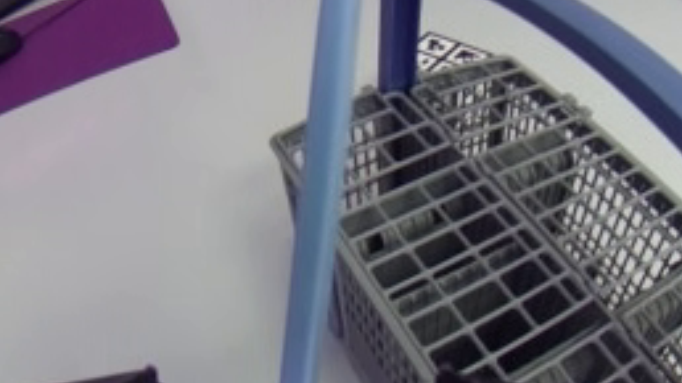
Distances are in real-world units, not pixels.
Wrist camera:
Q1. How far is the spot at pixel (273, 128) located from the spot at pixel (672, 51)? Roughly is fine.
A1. It comes to 42 cm.

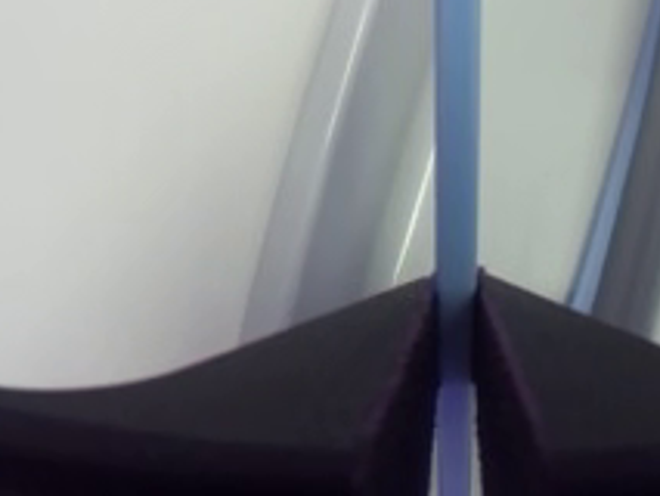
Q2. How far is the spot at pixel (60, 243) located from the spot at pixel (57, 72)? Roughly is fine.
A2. It comes to 6 cm.

